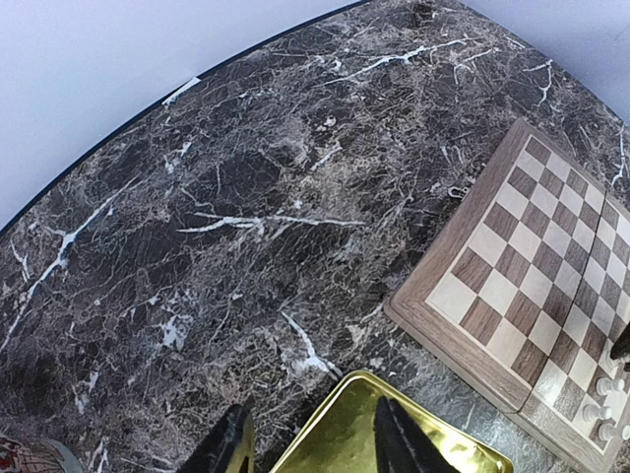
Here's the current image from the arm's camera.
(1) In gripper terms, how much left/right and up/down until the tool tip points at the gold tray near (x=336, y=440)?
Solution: Needs 1.9 cm to the right and 14.3 cm down to point at the gold tray near (x=336, y=440).
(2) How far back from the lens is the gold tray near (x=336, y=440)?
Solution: Somewhere near 22.3 cm.
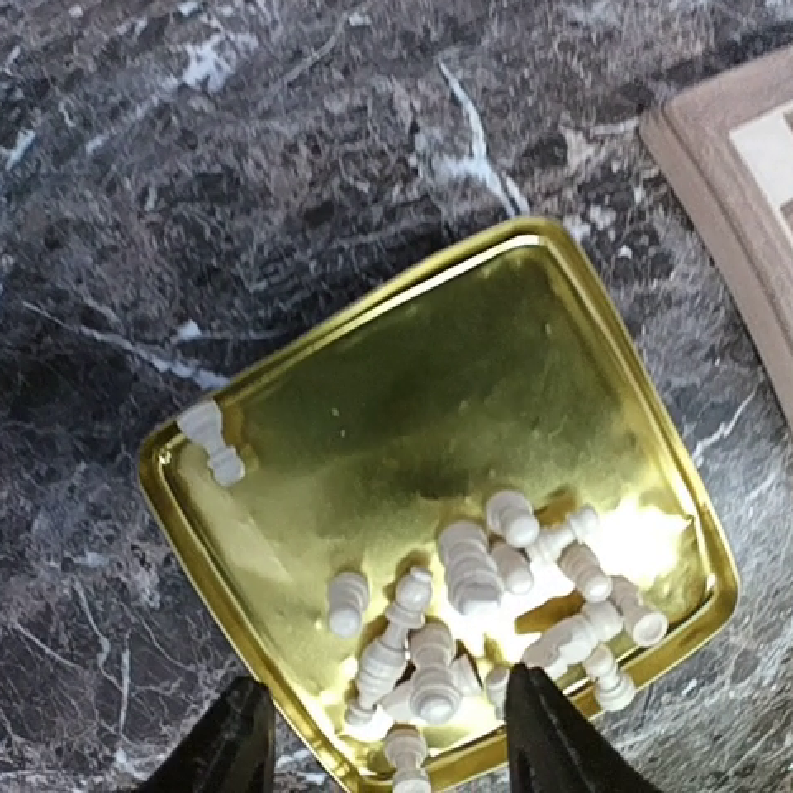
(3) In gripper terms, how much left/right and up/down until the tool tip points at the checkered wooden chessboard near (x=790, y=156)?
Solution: Needs 15.7 cm to the right and 10.6 cm up to point at the checkered wooden chessboard near (x=790, y=156).
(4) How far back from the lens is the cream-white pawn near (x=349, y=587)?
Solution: Somewhere near 19.3 cm.
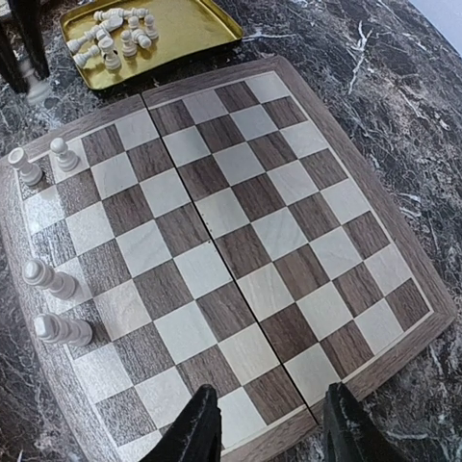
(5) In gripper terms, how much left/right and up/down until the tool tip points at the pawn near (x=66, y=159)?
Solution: Needs 14.9 cm to the left and 4.7 cm up to point at the pawn near (x=66, y=159).
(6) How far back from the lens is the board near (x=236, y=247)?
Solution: Somewhere near 21.7 cm.
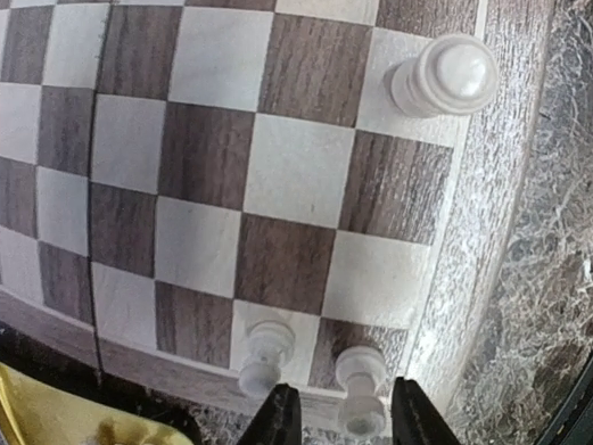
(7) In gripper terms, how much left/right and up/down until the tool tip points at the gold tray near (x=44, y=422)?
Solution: Needs 20.0 cm to the left and 12.8 cm down to point at the gold tray near (x=44, y=422).
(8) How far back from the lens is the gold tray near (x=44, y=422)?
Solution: Somewhere near 17.9 cm.
